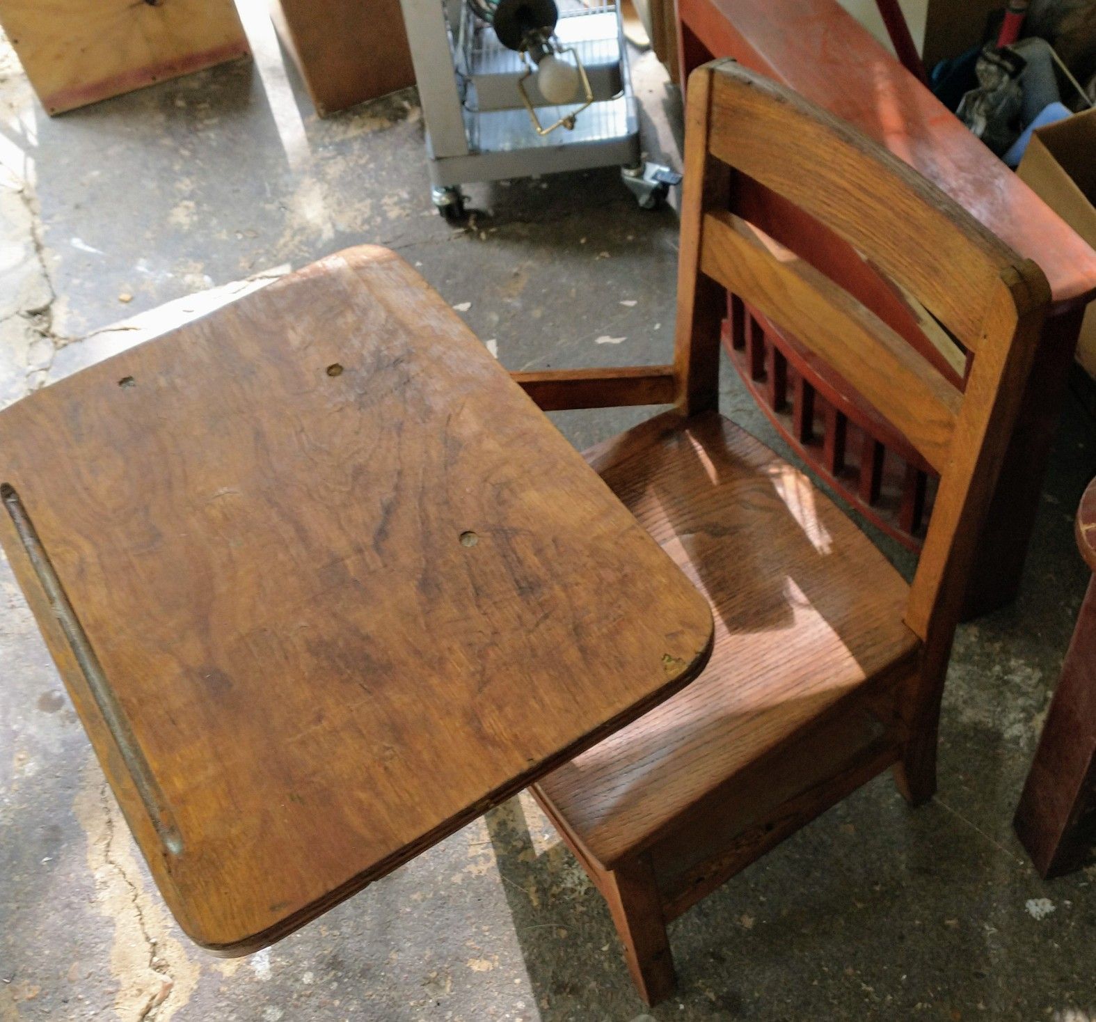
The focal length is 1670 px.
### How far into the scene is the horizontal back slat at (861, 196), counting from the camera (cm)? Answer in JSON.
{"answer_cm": 138}

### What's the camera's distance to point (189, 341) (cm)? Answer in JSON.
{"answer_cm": 156}

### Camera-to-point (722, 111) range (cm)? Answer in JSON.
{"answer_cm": 148}

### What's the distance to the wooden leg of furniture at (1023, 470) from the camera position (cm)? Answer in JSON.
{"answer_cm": 177}

